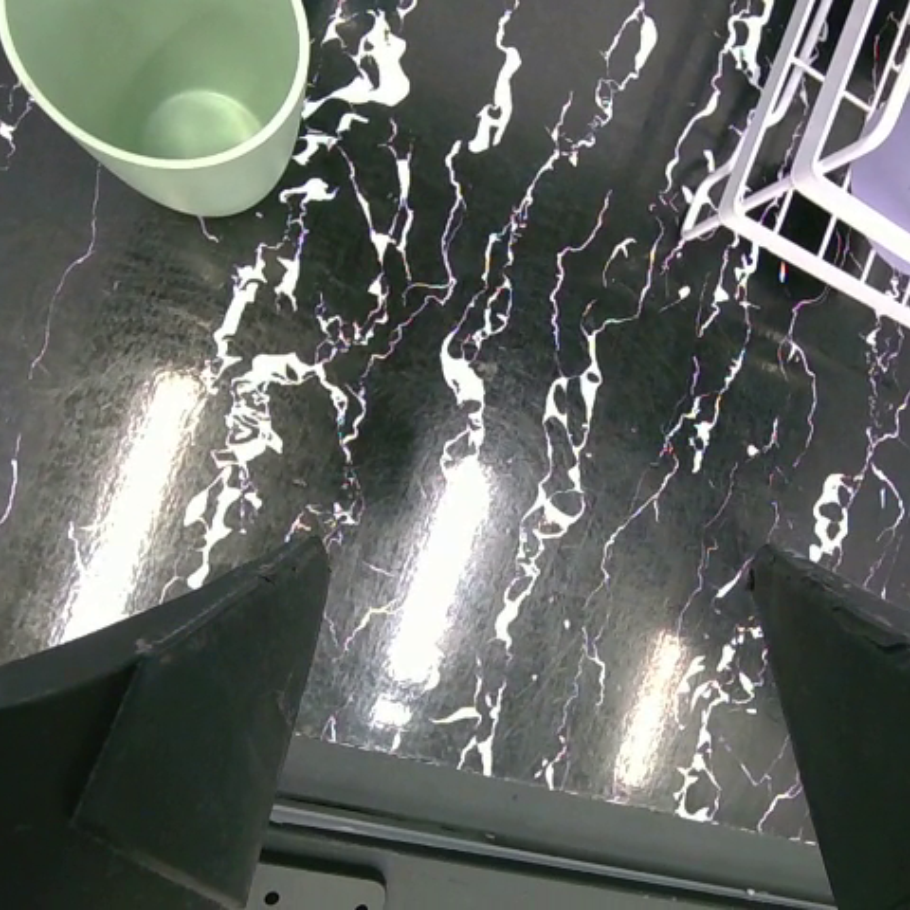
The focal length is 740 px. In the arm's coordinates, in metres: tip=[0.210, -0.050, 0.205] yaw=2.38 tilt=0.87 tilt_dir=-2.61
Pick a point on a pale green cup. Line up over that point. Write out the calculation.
Pale green cup: pixel (171, 95)
Where the gripper would land: (412, 484)
Gap right in the image ~ -0.098 m
Gap up in the image ~ 0.158 m
Image right, in the arm's axes = (cos(yaw), sin(yaw)) = (cos(2.38), sin(2.38)) = (-0.724, 0.690)
Image up, in the arm's axes = (-sin(yaw), cos(yaw)) = (-0.690, -0.724)
Move = gap right * image right + gap up * image up = -0.098 * (-0.724, 0.690) + 0.158 * (-0.690, -0.724) = (-0.038, -0.182) m
Target = tip + move = (0.210, -0.050) + (-0.038, -0.182) = (0.172, -0.232) m
Distance to move = sqrt((-0.038)**2 + (-0.182)**2) = 0.186 m
Already lined up (within 0.02 m)? 0.186 >= 0.02, so no
